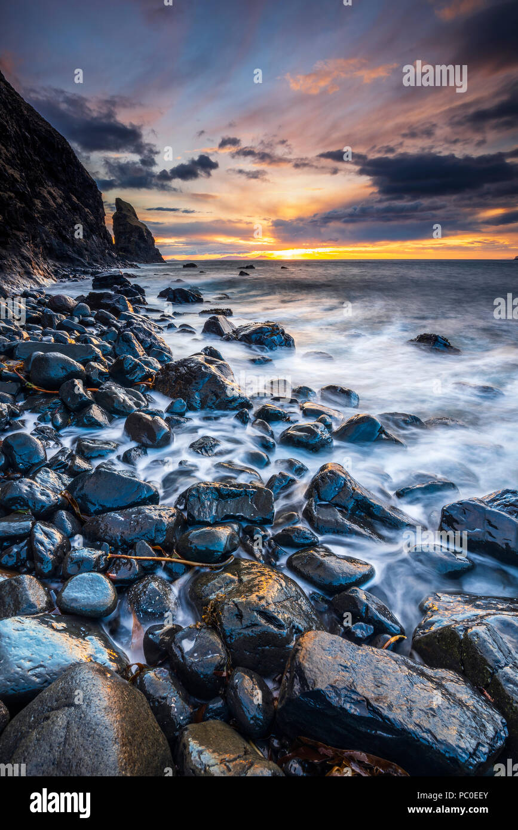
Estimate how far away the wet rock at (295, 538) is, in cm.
284.4
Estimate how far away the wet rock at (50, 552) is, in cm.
227.7
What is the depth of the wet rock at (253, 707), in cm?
163.5
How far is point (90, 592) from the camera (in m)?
2.010
